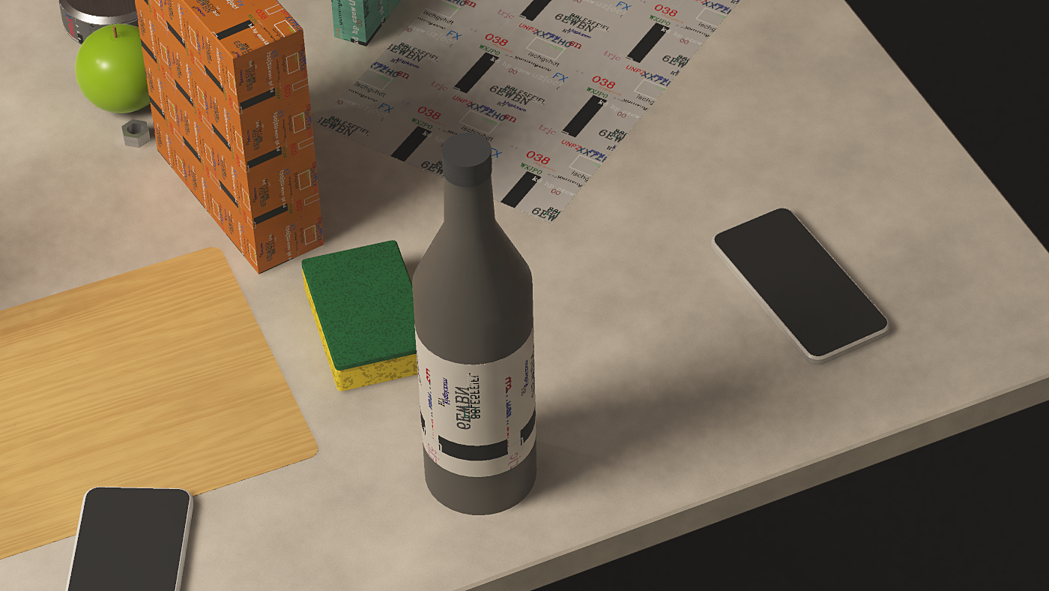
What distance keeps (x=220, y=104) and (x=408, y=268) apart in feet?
0.630

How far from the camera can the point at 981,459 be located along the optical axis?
3.160 m

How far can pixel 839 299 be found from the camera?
2054 millimetres

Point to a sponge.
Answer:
(363, 313)

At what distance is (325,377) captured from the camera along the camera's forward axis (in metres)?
2.022

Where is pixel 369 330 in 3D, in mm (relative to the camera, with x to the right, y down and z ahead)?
(-108, 24, 2014)

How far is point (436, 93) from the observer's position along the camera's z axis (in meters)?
2.222

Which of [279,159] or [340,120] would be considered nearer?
[279,159]

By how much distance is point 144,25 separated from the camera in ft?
6.828

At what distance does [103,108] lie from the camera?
219.2cm

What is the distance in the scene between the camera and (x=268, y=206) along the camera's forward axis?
6.732 ft

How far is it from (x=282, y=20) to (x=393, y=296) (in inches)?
8.38

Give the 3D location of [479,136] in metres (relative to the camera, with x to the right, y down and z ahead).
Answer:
(-0.027, -0.096, 1.751)

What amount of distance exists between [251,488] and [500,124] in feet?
1.290

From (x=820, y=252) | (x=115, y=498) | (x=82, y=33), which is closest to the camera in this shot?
(x=115, y=498)

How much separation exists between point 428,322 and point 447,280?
38mm

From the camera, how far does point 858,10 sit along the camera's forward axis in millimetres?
3676

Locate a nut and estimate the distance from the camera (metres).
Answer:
(134, 129), 2.194 metres

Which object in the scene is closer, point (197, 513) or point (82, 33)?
point (197, 513)
